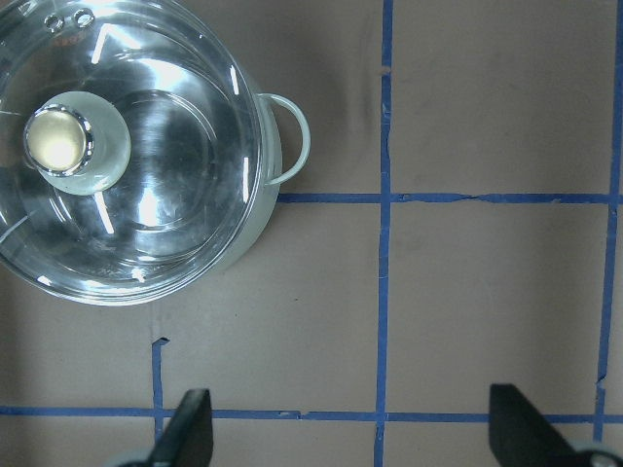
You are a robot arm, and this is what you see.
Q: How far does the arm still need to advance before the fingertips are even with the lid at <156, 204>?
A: 23.3 centimeters.
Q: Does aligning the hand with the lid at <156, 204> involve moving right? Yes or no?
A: no
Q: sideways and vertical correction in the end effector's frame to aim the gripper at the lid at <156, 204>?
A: 14.8 centimeters left, then 6.2 centimeters up.
